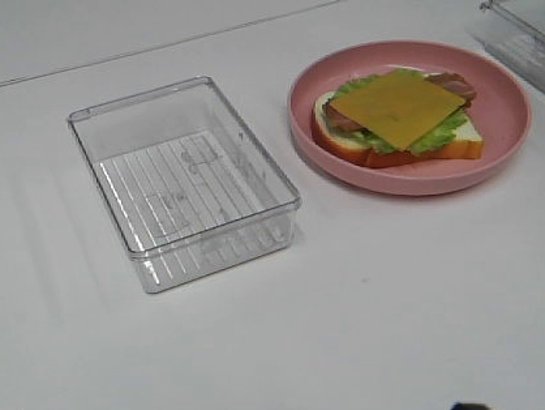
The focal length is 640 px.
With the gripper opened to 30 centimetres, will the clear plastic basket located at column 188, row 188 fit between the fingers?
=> yes
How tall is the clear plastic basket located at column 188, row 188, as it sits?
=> 4.6 centimetres
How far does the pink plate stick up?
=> 3.0 centimetres
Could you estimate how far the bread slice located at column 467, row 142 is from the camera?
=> 54.4 centimetres
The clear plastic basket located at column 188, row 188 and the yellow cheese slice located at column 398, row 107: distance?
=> 19.4 centimetres
